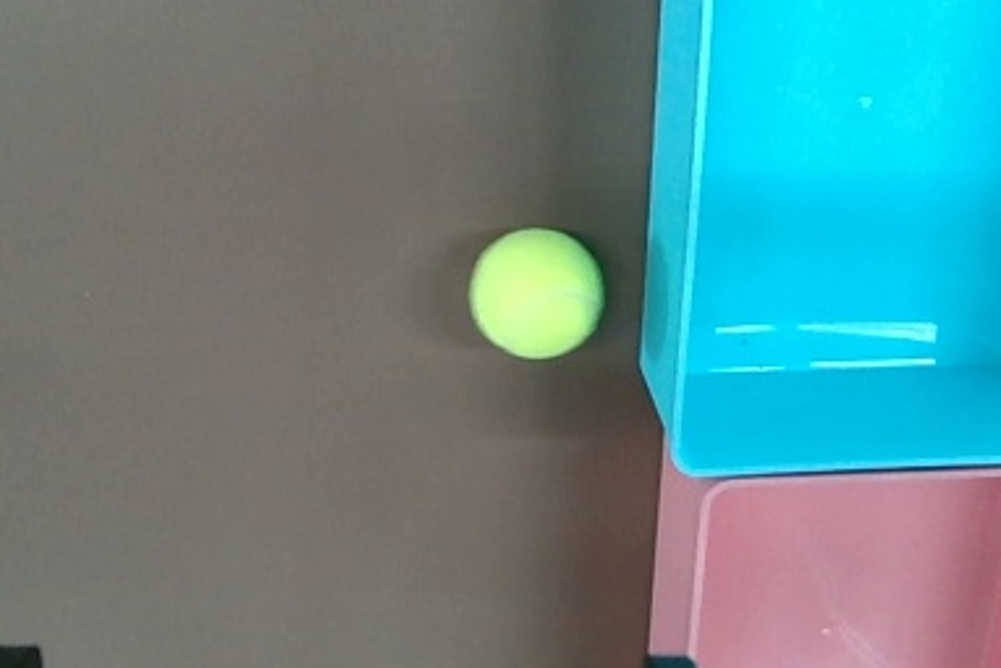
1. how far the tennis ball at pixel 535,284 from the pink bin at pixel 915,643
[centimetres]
Roughly 37.2 cm.
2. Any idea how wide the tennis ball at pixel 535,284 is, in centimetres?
My estimate is 6.7 cm.
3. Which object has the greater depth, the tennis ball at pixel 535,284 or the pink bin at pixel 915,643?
The pink bin is deeper.
